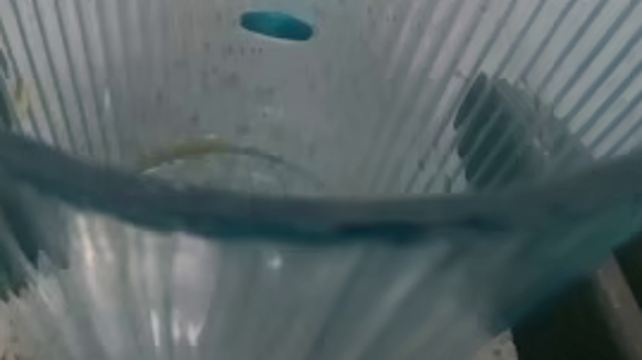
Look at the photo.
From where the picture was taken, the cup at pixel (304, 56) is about 0.155 m away.
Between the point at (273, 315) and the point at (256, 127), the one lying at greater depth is the point at (256, 127).
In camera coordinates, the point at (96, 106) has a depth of 0.144 m.
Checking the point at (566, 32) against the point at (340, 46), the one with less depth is the point at (566, 32).
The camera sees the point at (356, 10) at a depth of 0.144 m.
